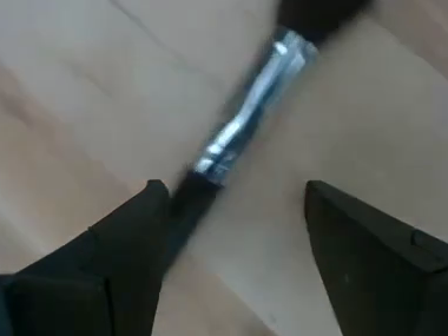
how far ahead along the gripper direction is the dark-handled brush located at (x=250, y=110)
15mm.
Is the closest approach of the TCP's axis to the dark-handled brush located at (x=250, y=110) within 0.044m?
Yes.
